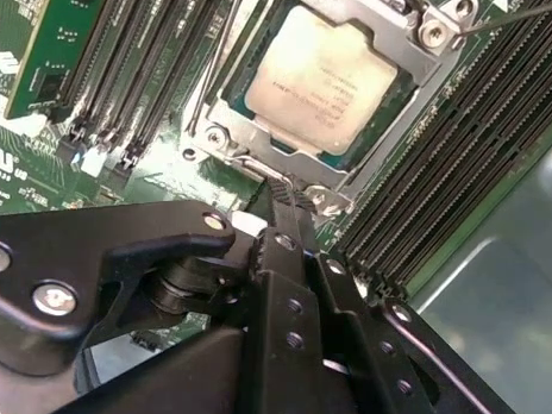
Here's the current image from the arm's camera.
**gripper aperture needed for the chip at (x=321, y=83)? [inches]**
1.7 inches.

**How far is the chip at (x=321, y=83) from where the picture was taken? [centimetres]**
16.4 centimetres.

